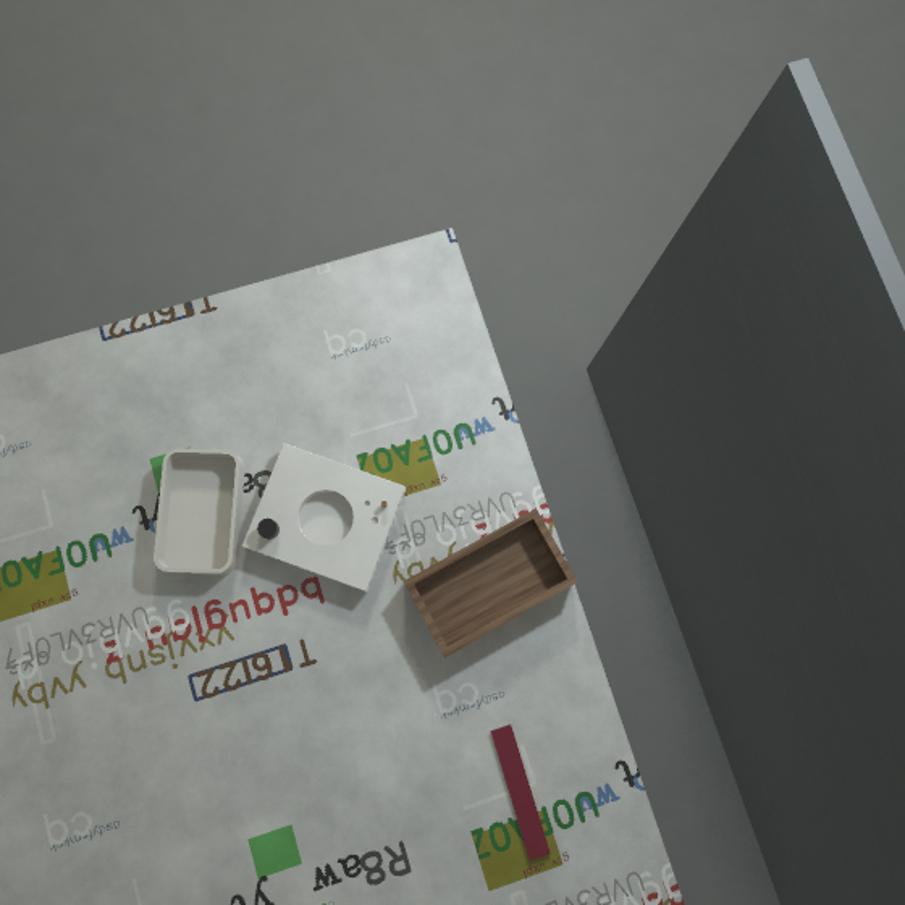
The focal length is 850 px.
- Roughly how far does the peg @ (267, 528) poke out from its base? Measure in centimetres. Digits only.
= 1.2
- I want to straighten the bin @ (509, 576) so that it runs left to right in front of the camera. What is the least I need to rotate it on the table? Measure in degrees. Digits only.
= 29
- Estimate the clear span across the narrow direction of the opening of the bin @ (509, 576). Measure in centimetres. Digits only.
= 6.1
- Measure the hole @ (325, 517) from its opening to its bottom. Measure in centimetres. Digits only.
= 1.3
